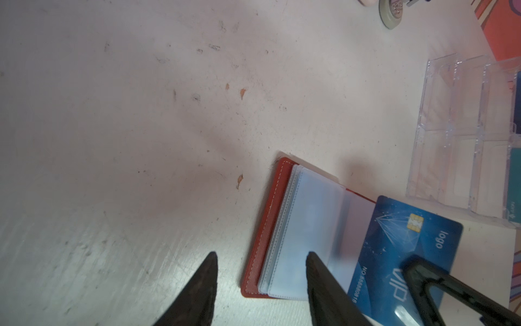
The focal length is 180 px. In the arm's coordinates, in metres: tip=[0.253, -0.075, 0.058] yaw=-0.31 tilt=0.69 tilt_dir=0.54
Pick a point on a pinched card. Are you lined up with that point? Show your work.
Pinched card: at (395, 247)
Where the gripper would land if it went straight down: (230, 234)
Offset right in the image: about 0.114 m
Offset up in the image: about -0.013 m
Image right, in the arm's axes = (cos(yaw), sin(yaw)) = (cos(-0.31), sin(-0.31)) = (0.952, -0.305)
Image up, in the arm's axes = (-sin(yaw), cos(yaw)) = (0.305, 0.952)
Move = offset right * image right + offset up * image up = 0.114 * (0.952, -0.305) + (-0.013) * (0.305, 0.952) = (0.105, -0.047) m
Goal = tip + move = (0.253, -0.075) + (0.105, -0.047) = (0.358, -0.122) m
Distance to move = sqrt(0.105^2 + (-0.047)^2) = 0.115 m
Lined up (within 0.02 m)? 0.115 >= 0.02, so no
